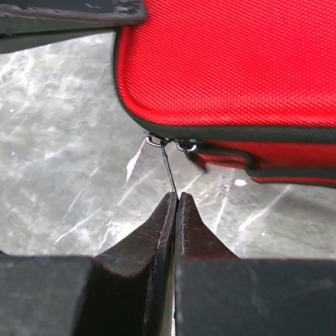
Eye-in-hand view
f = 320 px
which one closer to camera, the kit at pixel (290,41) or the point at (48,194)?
The kit at pixel (290,41) is in front.

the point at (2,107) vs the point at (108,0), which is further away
It's the point at (2,107).

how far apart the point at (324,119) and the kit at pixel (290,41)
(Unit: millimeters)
Straight line: 37 mm.

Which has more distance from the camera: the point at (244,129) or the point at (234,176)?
The point at (234,176) sits farther back.

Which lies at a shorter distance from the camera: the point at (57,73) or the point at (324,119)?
Going with the point at (324,119).

